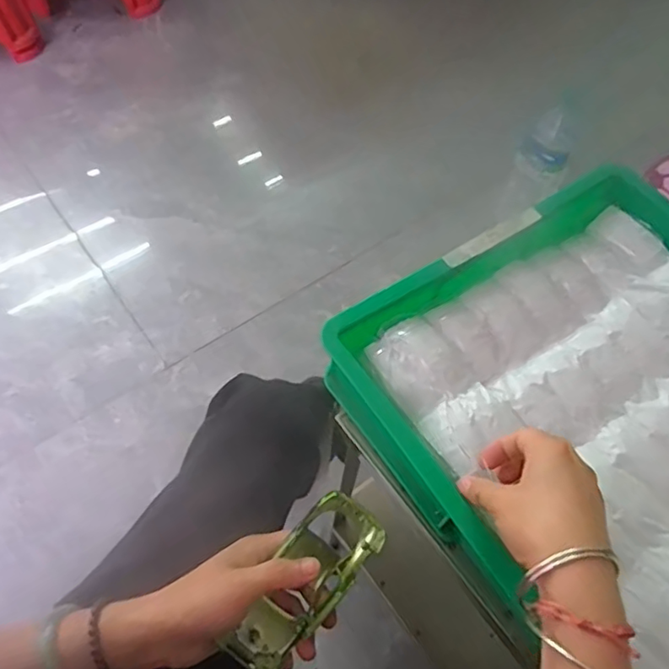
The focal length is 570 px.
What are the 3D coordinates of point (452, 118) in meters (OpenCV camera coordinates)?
(0.325, -0.594, 1.579)

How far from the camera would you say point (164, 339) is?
1102 mm

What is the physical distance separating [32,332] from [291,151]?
0.729 m

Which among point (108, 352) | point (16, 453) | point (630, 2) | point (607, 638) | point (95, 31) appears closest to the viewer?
point (607, 638)

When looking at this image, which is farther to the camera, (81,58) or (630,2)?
(630,2)

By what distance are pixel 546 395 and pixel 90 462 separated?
31.37 inches

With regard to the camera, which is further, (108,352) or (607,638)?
(108,352)

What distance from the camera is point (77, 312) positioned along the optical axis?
3.688ft

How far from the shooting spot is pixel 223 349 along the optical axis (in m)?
1.095

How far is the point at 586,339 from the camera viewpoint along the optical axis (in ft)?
1.604

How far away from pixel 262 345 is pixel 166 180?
463 millimetres

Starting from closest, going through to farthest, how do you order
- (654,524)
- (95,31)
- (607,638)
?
1. (607,638)
2. (654,524)
3. (95,31)

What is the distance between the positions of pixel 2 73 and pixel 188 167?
1.884 ft

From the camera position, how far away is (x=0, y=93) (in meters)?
1.404

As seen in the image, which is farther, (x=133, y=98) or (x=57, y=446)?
(x=133, y=98)

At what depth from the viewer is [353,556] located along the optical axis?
0.398 metres

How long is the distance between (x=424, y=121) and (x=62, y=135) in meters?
0.917

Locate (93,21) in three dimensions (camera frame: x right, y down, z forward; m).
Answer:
(-0.652, -0.846, 1.568)

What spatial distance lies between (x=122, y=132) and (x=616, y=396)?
1.296 meters

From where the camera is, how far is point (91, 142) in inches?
53.19

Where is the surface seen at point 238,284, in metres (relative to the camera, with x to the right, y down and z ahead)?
(-0.194, -0.100, 1.160)

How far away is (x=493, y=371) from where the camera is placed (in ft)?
1.542

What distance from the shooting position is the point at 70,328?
3.628 ft
